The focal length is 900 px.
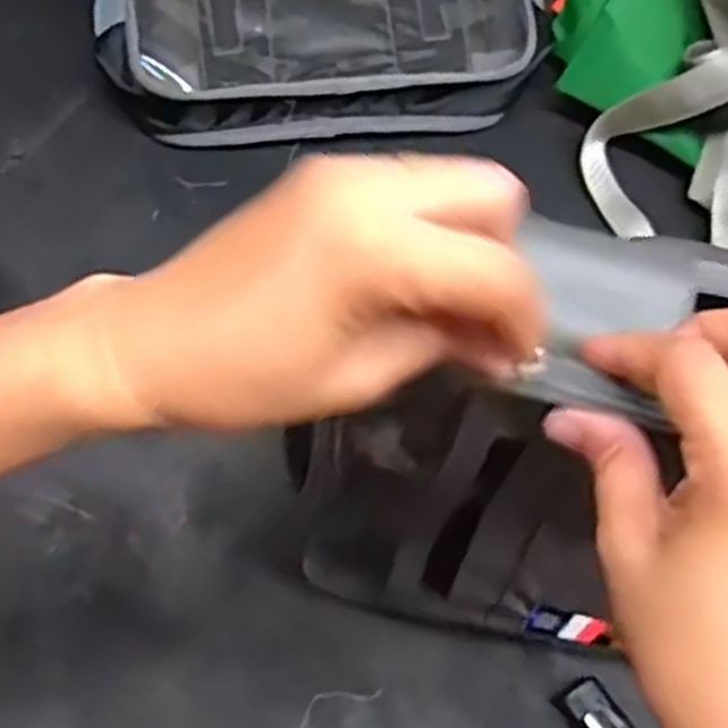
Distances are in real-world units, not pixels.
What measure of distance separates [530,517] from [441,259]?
18.1 cm

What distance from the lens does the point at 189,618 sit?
45.8 centimetres

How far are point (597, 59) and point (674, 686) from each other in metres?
0.458

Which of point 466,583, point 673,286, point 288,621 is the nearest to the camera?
point 673,286

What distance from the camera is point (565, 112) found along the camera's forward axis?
62.6cm

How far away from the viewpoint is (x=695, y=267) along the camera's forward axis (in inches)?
12.88

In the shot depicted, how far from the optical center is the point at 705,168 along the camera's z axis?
60.3 centimetres

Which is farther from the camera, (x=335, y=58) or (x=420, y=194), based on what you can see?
(x=335, y=58)

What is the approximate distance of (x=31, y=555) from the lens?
18.32 inches

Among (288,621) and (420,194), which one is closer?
(420,194)

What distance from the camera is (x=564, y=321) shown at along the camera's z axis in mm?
327

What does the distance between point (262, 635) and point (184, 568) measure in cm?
5.3

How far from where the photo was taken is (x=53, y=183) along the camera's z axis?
58.3 centimetres

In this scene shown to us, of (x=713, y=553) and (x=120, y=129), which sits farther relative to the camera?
(x=120, y=129)

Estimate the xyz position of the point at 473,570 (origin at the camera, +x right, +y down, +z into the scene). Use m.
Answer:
(0.048, 0.092, 0.410)

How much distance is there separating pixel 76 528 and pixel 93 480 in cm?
2.7

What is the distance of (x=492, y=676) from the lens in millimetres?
469

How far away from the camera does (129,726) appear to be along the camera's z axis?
0.436 m

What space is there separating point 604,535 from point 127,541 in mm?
281

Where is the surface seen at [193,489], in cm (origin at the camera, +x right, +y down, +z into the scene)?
(-9.3, 6.8, 48.7)

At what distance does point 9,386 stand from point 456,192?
13.2 centimetres

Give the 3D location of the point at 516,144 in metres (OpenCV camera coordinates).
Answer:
(0.104, -0.151, 0.626)

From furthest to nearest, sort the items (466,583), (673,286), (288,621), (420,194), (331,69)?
1. (331,69)
2. (288,621)
3. (466,583)
4. (673,286)
5. (420,194)
